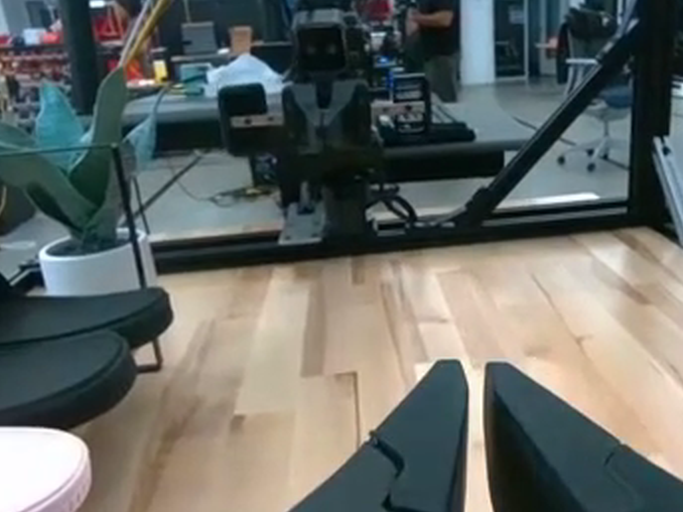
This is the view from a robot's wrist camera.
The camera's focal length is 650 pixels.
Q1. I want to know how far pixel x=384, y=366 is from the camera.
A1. That's 0.534 m.

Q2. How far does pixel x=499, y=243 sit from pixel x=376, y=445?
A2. My estimate is 0.728 m.

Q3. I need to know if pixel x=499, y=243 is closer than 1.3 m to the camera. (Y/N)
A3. Y

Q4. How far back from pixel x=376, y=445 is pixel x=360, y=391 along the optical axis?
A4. Pixel x=360, y=391 is farther by 0.430 m.

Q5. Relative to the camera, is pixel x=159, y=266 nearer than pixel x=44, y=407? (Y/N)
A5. N

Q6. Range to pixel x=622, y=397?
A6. Depth: 0.443 m.

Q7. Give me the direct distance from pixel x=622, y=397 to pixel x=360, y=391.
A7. It's about 0.197 m.

